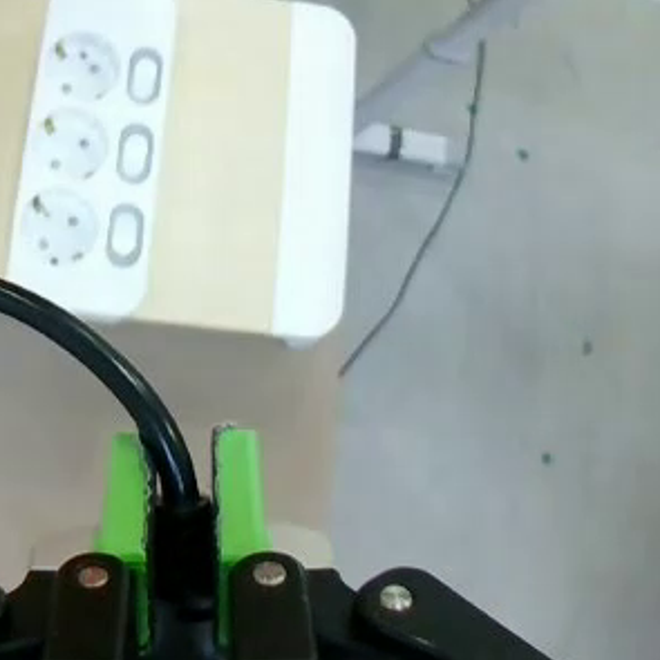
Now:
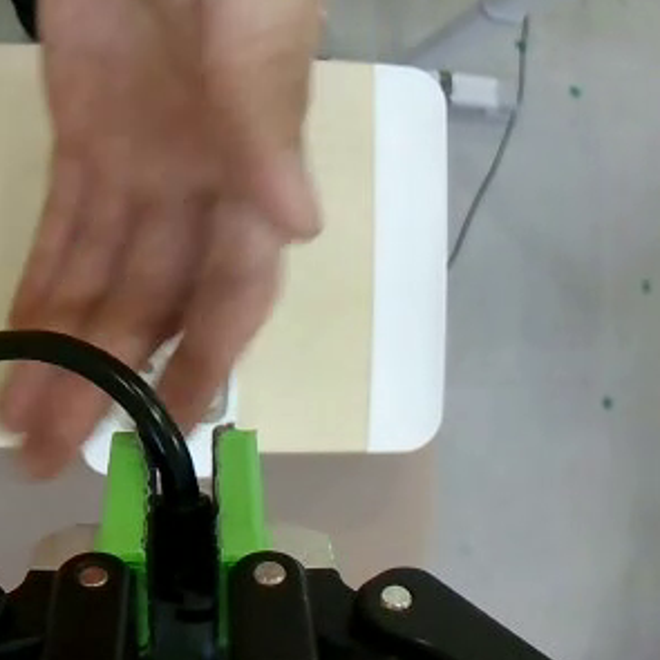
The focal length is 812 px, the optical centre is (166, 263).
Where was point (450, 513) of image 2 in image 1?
[384, 557]
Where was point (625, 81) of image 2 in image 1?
[573, 148]
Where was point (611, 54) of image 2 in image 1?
[561, 122]
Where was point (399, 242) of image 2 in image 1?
[307, 151]
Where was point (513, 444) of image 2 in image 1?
[449, 492]
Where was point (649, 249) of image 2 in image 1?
[592, 310]
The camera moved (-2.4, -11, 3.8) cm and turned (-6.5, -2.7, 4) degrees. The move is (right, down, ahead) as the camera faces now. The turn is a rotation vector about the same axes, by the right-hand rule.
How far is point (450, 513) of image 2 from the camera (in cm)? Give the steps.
In image 1: (384, 557)
Lens distortion: too large to triangulate
Estimated depth: about 137.7 cm
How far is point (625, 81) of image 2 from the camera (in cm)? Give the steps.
In image 1: (573, 148)
Lens distortion: too large to triangulate
Estimated depth: about 144.6 cm
